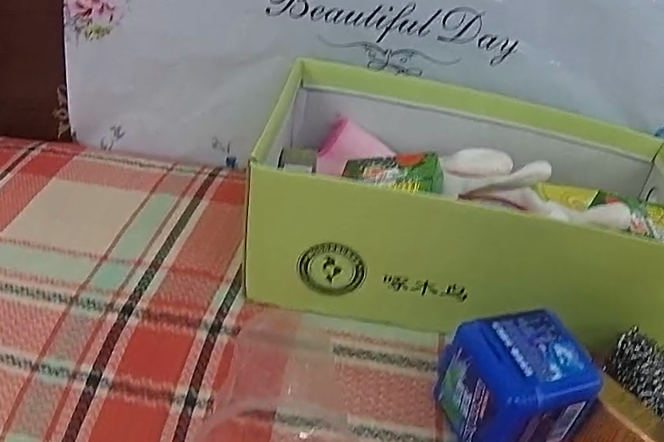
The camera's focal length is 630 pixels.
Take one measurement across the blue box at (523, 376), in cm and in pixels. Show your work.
Real size ≈ 7.4 cm
Opposite edges: (446, 419), (580, 345)
Size in pixels = √((580 − 446)² + (419 − 345)²) = 153 px
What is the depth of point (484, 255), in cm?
32.4
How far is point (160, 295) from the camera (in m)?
0.339
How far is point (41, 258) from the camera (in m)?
0.342
